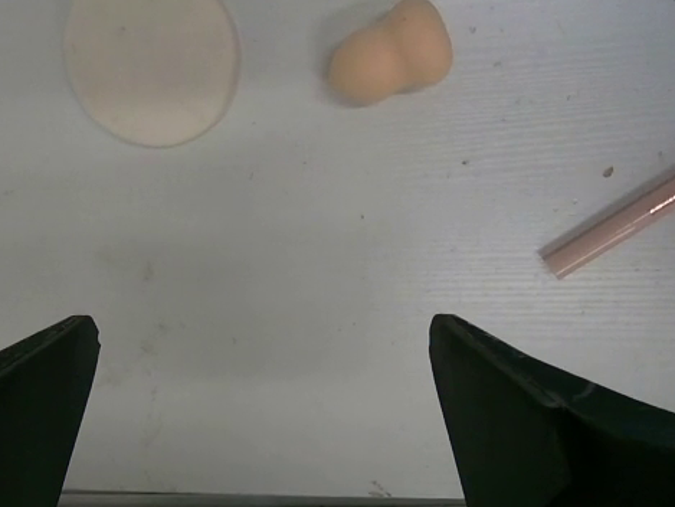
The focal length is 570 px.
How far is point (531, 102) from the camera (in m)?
0.271
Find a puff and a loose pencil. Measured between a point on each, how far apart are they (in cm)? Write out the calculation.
Puff: at (151, 51), depth ≈ 27.6 cm
Loose pencil: at (645, 208), depth ≈ 28.2 cm
Difference across the image ≈ 25.9 cm
Depth difference = 28.2 - 27.6 = 0.6 cm
Total distance = √(difference across the image² + depth difference²) = √(25.9² + 0.6²) = 25.9 cm
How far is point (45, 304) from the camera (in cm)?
34.3
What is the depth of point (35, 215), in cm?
32.3
